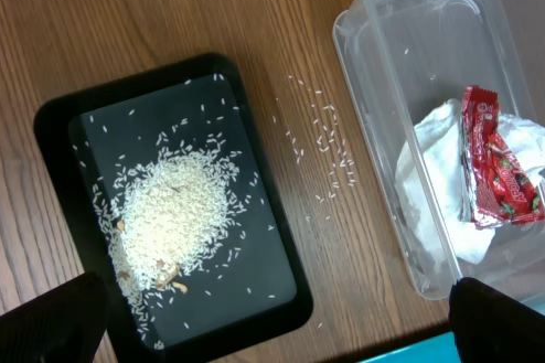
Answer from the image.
Comparing the black tray at column 232, row 319 with the white napkin at column 534, row 142, the fingertips are nearer to the black tray.
